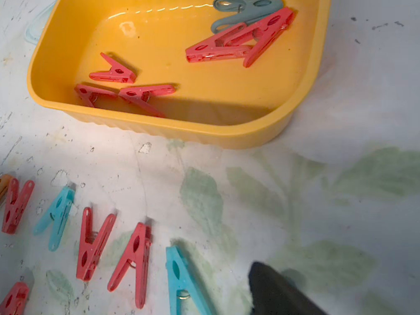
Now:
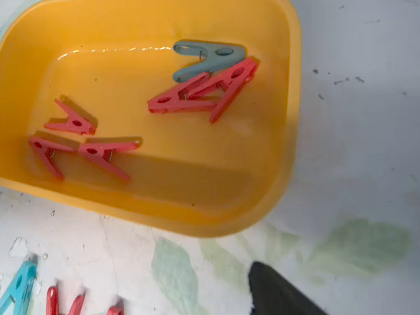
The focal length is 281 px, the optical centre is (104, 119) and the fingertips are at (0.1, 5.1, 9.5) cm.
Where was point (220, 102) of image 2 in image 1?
[255, 48]
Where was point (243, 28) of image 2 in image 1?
out of view
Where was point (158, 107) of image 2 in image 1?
[195, 54]
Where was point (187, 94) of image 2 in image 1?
[223, 42]
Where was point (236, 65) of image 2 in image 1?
[272, 14]
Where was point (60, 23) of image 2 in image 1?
out of view
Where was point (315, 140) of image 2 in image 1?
[350, 79]
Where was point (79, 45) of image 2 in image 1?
[125, 8]
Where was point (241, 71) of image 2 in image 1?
[276, 19]
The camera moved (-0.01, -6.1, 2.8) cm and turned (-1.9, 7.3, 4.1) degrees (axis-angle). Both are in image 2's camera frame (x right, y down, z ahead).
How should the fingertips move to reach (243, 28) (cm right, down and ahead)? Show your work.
Same point in image 1: out of view, so can't triangulate
Estimated depth: about 22.7 cm
Right of the camera: about 11.1 cm
Down from the camera: about -6.9 cm
Offset = (right, down, depth) - fingertips = (11.1, -6.9, 22.7) - (0.1, 5.1, 9.5) = (11.0, -12.0, 13.2) cm
Between the fingers? no
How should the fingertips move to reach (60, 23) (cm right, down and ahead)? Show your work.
Same point in image 1: out of view, so can't triangulate
Estimated depth: about 29.1 cm
Right of the camera: about -4.6 cm
Down from the camera: about -9.2 cm
Offset = (right, down, depth) - fingertips = (-4.6, -9.2, 29.1) - (0.1, 5.1, 9.5) = (-4.7, -14.3, 19.6) cm
Between the fingers? no
